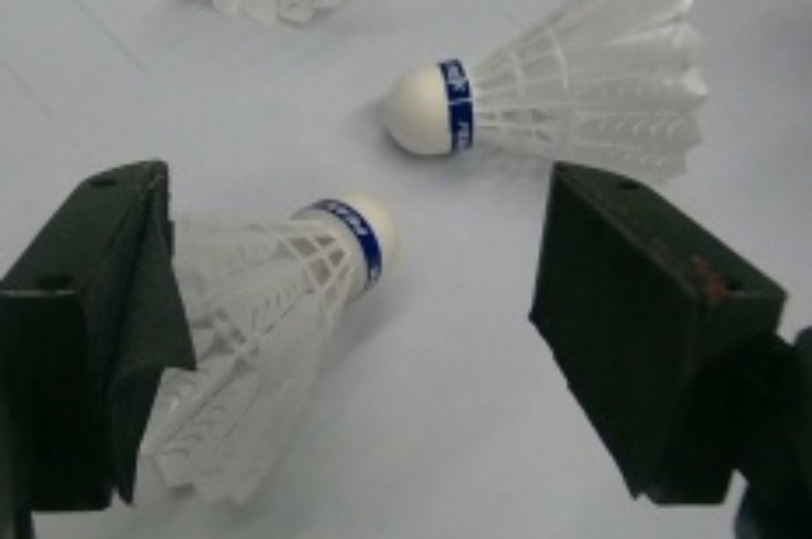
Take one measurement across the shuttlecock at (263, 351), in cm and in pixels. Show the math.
Real span ~ 6.2 cm
Edge pixels: (240, 500), (285, 217)
Apparent span = sqrt((285 - 240)**2 + (500 - 217)**2) = 287 px
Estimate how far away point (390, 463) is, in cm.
18.0
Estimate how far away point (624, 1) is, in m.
0.199
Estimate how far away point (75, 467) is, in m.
0.082
